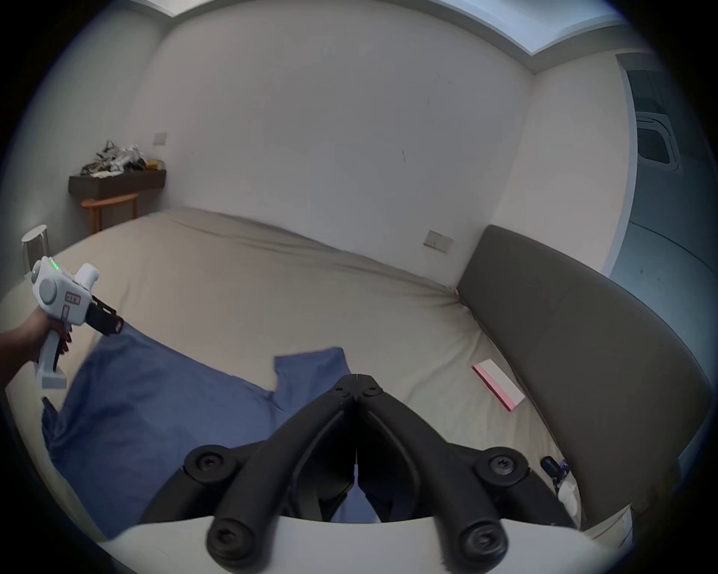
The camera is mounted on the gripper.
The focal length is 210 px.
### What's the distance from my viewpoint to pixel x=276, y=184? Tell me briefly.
The camera is 109.1 cm from pixel x=276, y=184.

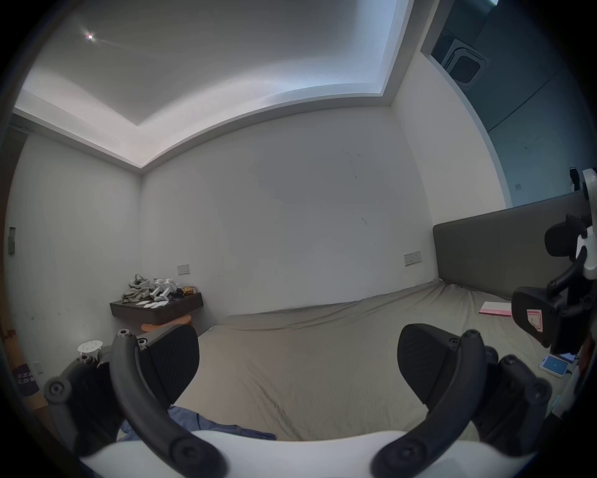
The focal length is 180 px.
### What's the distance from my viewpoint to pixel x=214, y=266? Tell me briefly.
The camera is 154.5 cm from pixel x=214, y=266.

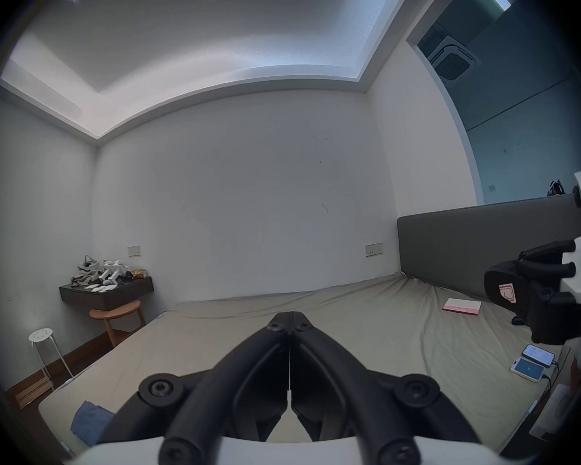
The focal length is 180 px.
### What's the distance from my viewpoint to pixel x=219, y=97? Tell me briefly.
The camera is 139.0 cm from pixel x=219, y=97.

